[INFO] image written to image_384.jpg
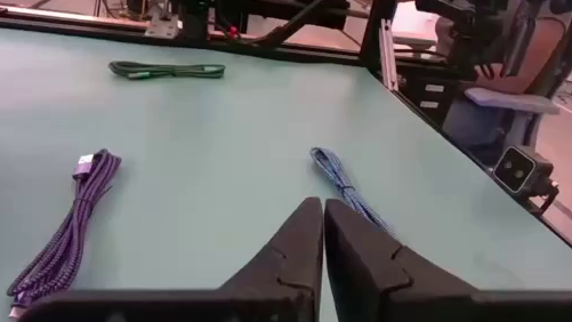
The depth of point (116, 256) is 0.31 m.
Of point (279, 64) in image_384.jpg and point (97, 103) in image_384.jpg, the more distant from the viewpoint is point (279, 64) in image_384.jpg.
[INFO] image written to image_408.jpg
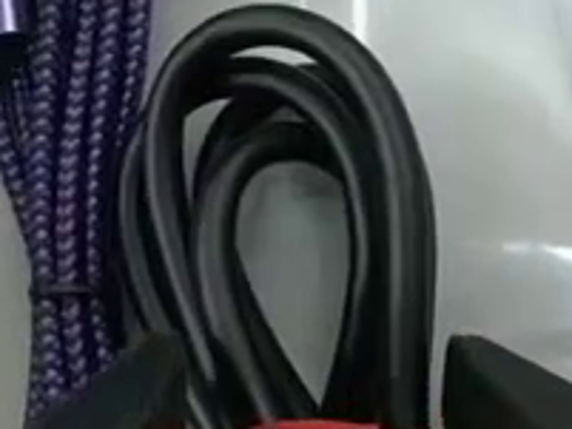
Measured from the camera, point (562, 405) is 0.09 m away.
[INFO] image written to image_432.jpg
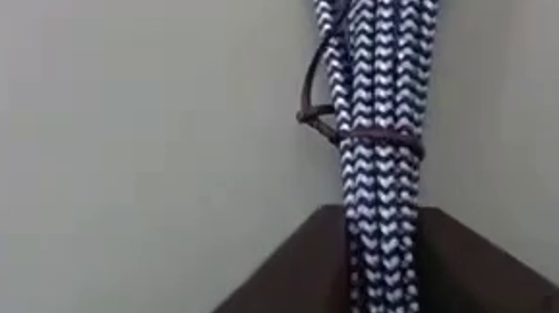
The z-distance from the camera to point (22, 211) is 0.10 m.
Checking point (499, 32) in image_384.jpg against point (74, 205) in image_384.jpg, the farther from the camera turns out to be point (499, 32) in image_384.jpg.
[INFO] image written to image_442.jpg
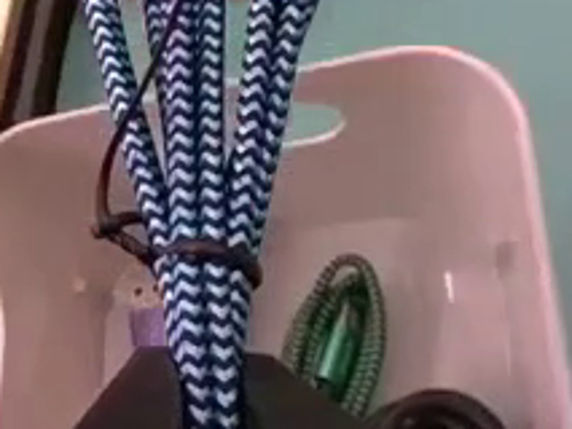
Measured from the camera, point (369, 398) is 0.27 m away.
